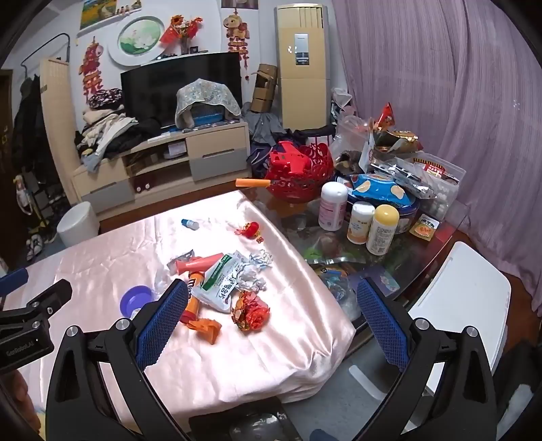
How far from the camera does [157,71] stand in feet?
4.023

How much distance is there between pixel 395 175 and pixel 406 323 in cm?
46.2

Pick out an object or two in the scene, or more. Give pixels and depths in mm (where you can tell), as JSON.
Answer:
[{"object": "red-orange wrapper", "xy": [252, 310], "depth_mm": 272}, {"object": "red basket", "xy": [297, 177], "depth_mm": 488}, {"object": "orange scrap", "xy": [206, 327], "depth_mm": 254}, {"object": "white chair", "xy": [457, 315]}, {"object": "green-white packet", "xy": [220, 283], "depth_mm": 333}]

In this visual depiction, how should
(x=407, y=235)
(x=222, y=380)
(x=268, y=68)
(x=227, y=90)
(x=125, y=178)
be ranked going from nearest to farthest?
1. (x=222, y=380)
2. (x=407, y=235)
3. (x=125, y=178)
4. (x=227, y=90)
5. (x=268, y=68)

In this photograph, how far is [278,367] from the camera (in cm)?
23.2

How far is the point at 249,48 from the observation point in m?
1.545

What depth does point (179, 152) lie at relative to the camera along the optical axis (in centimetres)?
140.4

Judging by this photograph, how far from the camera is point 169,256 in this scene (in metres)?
0.420

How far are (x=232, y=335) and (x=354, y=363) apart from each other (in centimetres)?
49.5

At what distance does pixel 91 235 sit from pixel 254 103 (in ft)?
5.548

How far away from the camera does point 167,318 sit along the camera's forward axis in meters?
0.079

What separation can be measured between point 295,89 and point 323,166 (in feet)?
5.065

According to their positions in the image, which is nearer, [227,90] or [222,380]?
[222,380]

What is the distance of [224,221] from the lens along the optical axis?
0.520 metres

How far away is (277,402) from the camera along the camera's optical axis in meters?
0.291

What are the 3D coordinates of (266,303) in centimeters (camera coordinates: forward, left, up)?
(32.3, 0.7, -13.0)

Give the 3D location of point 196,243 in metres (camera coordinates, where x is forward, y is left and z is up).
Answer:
(0.456, 0.169, -0.045)

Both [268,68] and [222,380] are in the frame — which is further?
[268,68]
